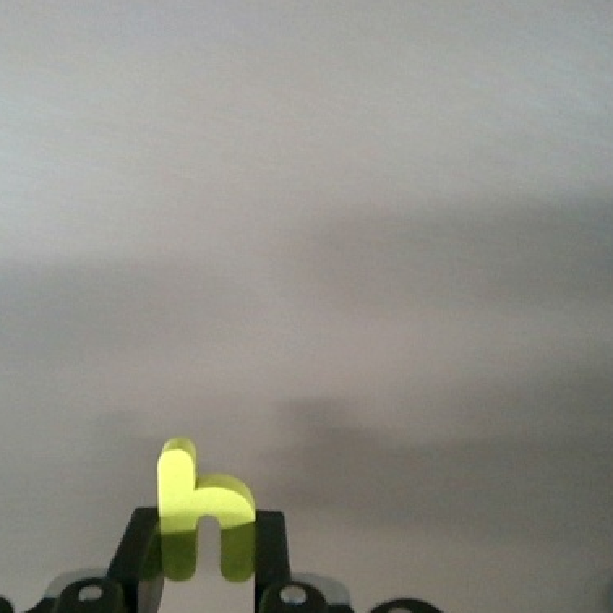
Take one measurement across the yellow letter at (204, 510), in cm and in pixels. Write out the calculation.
Actual span: about 2.3 cm
Edges: (159, 510), (255, 510)
Apparent span = 255 - 159 = 96 px
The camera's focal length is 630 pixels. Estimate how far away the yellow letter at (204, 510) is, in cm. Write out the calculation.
Distance = focal length * actual span / apparent span = 630 * 2.3 / 96 = 15.1 cm
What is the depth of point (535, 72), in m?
0.17
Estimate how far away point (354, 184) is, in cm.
18.6
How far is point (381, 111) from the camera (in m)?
0.18
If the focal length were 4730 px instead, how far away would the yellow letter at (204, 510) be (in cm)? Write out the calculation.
Distance = focal length * actual span / apparent span = 4730 * 2.3 / 96 = 113.3 cm
